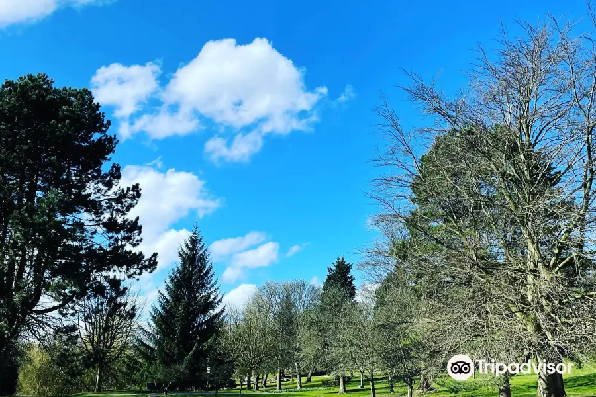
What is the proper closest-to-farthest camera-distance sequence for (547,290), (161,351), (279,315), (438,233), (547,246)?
1. (547,290)
2. (547,246)
3. (438,233)
4. (161,351)
5. (279,315)

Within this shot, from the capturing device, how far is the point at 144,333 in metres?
28.3

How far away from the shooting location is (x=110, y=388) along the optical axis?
36.9 m

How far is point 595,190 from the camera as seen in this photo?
28.4 ft

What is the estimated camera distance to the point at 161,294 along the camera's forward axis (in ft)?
97.3

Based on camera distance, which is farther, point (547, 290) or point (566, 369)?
point (566, 369)

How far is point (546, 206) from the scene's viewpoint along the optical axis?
8.29 m

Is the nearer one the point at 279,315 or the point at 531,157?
the point at 531,157

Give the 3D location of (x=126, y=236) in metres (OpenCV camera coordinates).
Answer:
(-8.01, 1.78, 18.91)

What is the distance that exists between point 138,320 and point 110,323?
2402 mm

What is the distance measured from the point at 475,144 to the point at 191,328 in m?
24.9

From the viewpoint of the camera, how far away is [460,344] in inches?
373

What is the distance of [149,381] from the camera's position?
27125mm

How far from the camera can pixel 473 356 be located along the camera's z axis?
10008 mm

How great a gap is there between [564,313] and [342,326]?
64.1 feet

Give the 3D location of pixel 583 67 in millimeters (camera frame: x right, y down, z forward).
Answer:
(6264, -2888, 8875)

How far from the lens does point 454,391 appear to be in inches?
819

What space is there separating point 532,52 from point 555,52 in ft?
1.55

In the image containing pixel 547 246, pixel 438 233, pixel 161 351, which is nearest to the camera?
pixel 547 246

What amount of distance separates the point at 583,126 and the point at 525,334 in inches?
182

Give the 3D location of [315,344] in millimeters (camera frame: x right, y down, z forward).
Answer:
(1602, 13332, 36875)

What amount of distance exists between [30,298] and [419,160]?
15027 millimetres

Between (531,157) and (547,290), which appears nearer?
(547,290)
